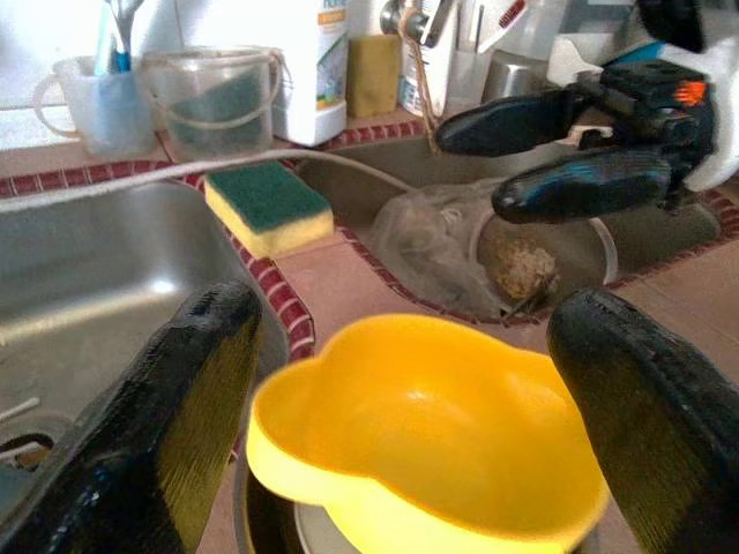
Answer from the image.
1. For this image, is the bowl seen at 424,436 less than 40 centimeters away from the camera? (Y/N)
Y
2. How far back from the lens is pixel 350,180? Report lengths in centimetres. Reply in plain English.
Measured from the camera, pixel 350,180 is 54.5 centimeters away.
3. Which is closer to the camera if you compare pixel 345,403 and pixel 303,268? Reply in plain English.
From the camera's viewpoint, the closer of pixel 345,403 and pixel 303,268 is pixel 345,403.
4. how far is it the bowl seen at 424,436 to pixel 350,180
Report lengths in centimetres. Reply in plain English.
A straight line from the bowl seen at 424,436 to pixel 350,180 would be 38.7 centimeters long.
5. Which of pixel 601,282 and pixel 254,492 is the camera farther from? Reply in plain English.
Of the two, pixel 601,282 and pixel 254,492, the farther is pixel 601,282.
